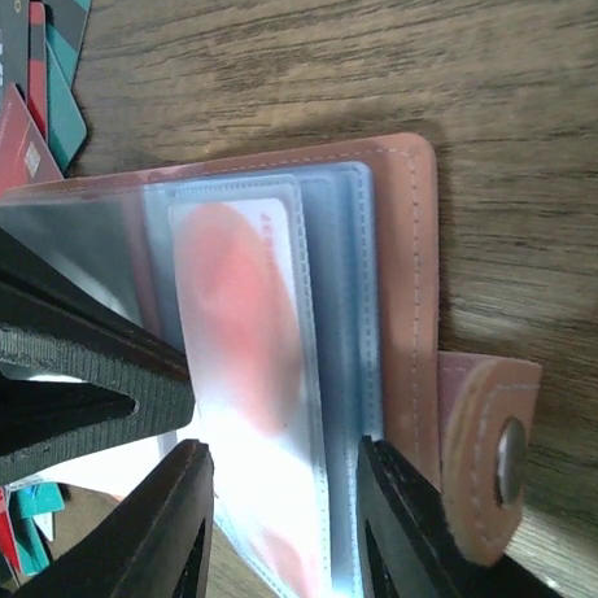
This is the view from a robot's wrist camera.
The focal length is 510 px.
In a sideways sweep starting at the far left edge of the camera view, does the gripper line up with the red VIP card at <21, 160> after or before its current spot? Return JSON.
Answer: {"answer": "before"}
If this picture were projected onto a screen, which side would the thin credit card at <38, 73> be on for the audience in front: left or right? Return JSON.
Answer: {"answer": "left"}
